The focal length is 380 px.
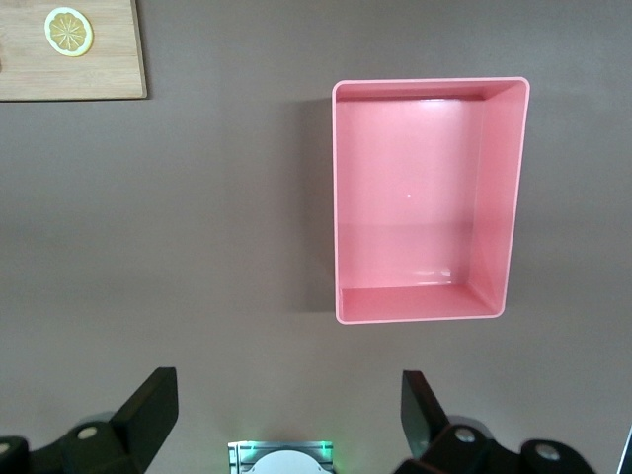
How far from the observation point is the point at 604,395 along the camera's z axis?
0.705 m

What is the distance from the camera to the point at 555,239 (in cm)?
61.9

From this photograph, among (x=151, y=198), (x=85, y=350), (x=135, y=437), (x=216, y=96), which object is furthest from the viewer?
(x=85, y=350)

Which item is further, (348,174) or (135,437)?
(348,174)

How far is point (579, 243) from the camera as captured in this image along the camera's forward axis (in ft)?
2.042

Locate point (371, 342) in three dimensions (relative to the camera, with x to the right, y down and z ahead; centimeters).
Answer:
(9.2, 17.9, 66.0)

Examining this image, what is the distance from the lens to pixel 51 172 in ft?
1.857

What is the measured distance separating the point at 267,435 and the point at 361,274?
0.361 m

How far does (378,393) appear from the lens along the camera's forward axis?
68.9cm

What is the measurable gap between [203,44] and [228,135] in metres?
0.126

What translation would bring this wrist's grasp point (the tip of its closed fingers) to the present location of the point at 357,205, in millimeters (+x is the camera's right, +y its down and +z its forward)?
(72, -110, 430)

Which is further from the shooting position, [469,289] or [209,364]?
[209,364]

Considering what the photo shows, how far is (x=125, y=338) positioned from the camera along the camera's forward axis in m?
0.643

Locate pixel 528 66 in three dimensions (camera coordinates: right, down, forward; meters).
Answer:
(0.304, -0.249, 0.547)

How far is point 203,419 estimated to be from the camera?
69.2 cm

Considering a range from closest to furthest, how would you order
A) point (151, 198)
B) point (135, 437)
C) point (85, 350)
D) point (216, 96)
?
1. point (135, 437)
2. point (216, 96)
3. point (151, 198)
4. point (85, 350)

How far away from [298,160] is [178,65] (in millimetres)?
213

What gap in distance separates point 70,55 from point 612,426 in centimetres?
110.3

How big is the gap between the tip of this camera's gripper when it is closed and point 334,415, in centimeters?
59.8

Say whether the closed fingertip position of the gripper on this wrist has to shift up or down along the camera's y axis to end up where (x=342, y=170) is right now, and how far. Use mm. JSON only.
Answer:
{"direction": "up", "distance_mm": 163}

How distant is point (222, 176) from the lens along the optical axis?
57.6 centimetres

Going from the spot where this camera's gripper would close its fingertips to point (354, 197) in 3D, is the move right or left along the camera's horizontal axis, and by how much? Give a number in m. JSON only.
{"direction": "right", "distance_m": 0.065}

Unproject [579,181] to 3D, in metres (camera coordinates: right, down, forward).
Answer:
(0.409, -0.090, 0.595)

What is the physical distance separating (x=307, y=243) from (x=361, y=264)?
94mm

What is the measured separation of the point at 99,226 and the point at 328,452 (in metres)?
0.573

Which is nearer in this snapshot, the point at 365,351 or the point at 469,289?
the point at 469,289

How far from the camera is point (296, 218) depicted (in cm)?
59.7
